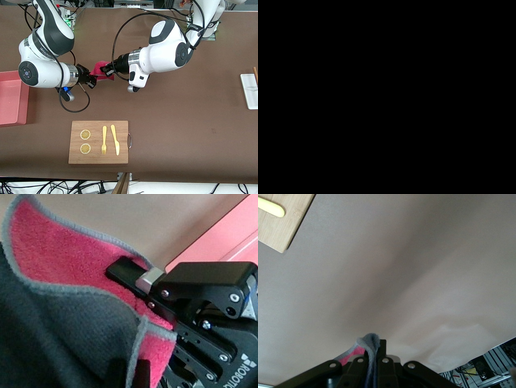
Camera distance of point column 63, row 365 in centimeters? 18.0
Can you tell if point column 201, row 238 is closer to the camera than point column 87, row 312? Write 1 for yes and 0 for no. 0
the depth at point column 168, row 265 in centimeters? 82.4
At what distance from the camera does point column 161, row 259 appear in centimeters? 79.4
